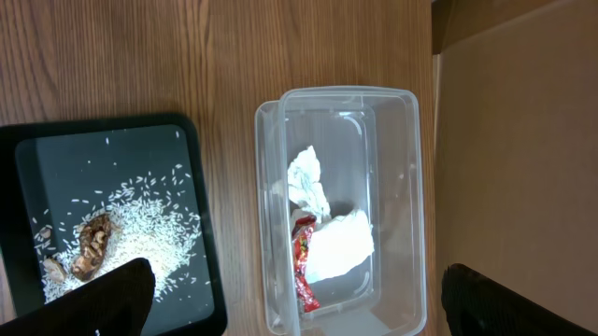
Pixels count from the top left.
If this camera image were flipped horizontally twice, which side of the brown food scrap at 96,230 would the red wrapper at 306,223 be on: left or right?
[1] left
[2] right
[2]

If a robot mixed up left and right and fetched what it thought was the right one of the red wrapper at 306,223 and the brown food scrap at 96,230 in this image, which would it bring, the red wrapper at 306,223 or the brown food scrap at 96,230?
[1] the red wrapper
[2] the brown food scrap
[2]

